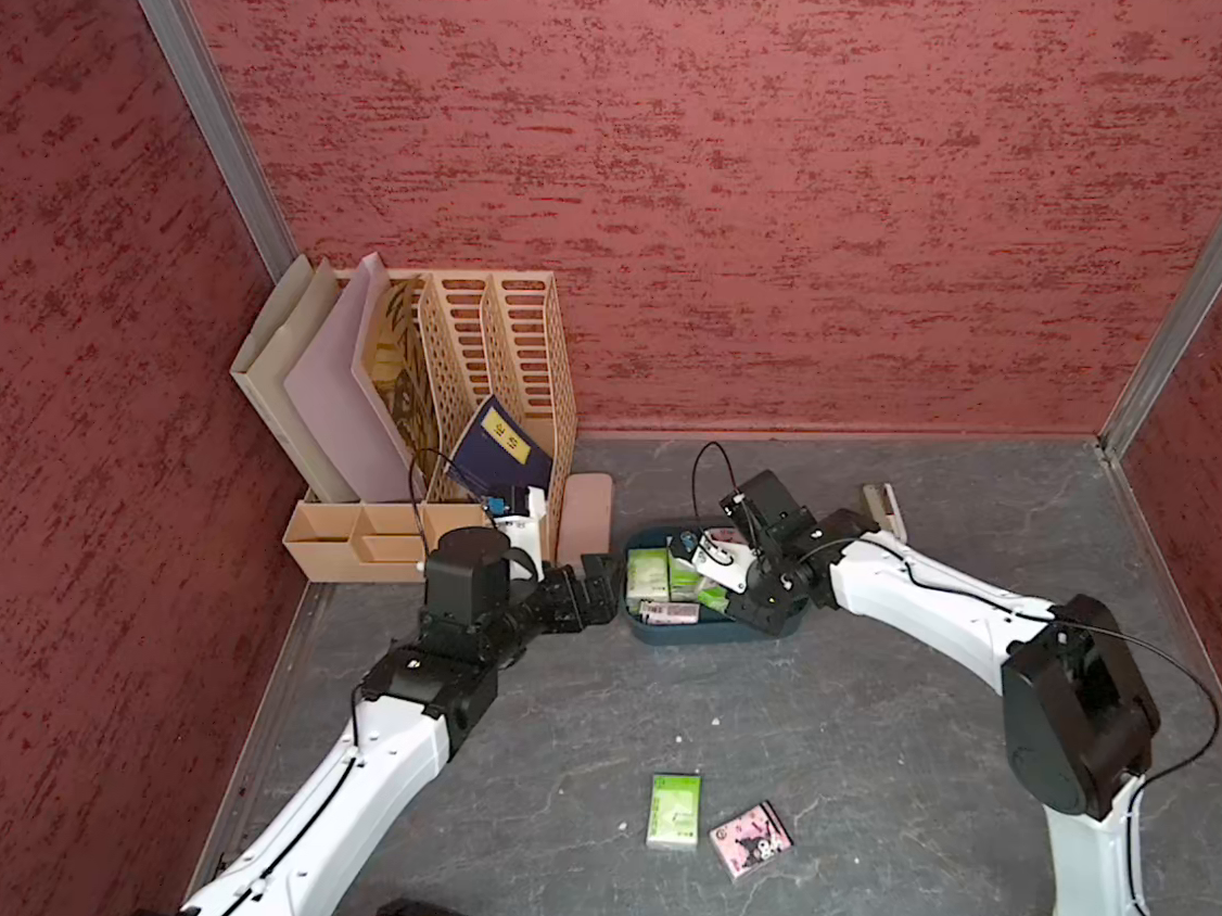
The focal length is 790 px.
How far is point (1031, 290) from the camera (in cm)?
106.7
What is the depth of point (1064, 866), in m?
0.617
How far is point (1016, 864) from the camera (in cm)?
83.7
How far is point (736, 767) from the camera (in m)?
0.905
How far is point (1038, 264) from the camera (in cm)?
104.1
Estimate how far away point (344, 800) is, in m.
0.488
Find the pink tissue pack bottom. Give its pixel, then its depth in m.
(760, 832), 0.827 m
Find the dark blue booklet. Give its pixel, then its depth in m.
(495, 455), 1.068 m
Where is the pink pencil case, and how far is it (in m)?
(586, 525), 1.097 m
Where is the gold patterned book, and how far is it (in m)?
(394, 368), 1.018 m
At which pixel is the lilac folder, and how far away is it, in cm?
(325, 383), 92.0 cm
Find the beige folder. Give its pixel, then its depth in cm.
(276, 345), 90.4 cm
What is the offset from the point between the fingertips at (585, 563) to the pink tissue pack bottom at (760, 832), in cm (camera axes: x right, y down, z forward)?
18.4, 28.3, -0.2
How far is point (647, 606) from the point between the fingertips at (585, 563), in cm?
16.9
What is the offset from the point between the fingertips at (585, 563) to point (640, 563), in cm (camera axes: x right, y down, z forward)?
4.4, 1.2, 17.1
